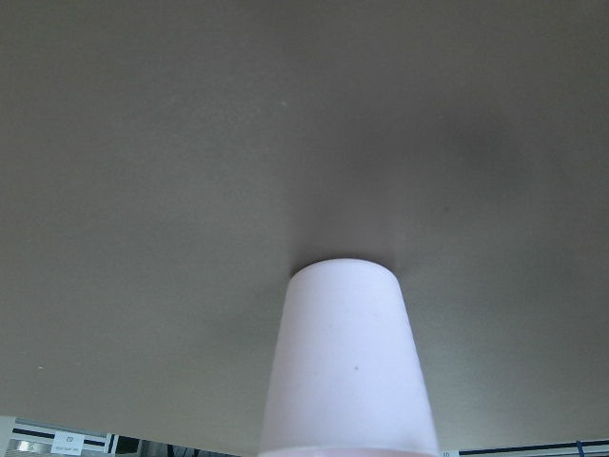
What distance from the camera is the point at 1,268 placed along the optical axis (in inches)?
8.96

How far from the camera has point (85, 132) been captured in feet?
0.49

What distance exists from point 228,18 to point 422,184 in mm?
92

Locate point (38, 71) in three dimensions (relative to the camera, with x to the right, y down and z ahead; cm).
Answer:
(-7.8, -4.7, 12.9)

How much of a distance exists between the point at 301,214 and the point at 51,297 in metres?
0.17

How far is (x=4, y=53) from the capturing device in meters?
0.12

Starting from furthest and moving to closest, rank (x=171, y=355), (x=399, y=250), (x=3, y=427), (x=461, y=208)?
(x=3, y=427)
(x=171, y=355)
(x=399, y=250)
(x=461, y=208)

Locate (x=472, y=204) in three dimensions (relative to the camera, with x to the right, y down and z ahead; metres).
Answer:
(0.067, -0.011, 0.178)

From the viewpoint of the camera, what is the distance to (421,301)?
25.5cm

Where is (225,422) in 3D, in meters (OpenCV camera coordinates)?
(-0.101, 0.244, 0.565)

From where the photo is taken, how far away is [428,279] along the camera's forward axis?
23.3 centimetres

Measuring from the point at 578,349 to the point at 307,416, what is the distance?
24.8 cm

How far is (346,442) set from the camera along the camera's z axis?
0.16 metres

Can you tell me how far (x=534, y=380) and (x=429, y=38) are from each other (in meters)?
0.36

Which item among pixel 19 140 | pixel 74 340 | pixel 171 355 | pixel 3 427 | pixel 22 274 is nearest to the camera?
pixel 19 140

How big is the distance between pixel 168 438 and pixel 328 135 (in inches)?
26.51

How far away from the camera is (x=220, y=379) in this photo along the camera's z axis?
39.5 centimetres

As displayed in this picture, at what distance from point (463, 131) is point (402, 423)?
0.350 ft

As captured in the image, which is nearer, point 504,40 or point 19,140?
point 504,40

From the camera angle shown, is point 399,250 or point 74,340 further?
point 74,340

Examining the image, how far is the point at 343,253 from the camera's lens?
8.36 inches

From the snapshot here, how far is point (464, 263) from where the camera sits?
21.7cm

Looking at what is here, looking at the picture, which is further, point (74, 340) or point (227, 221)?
point (74, 340)
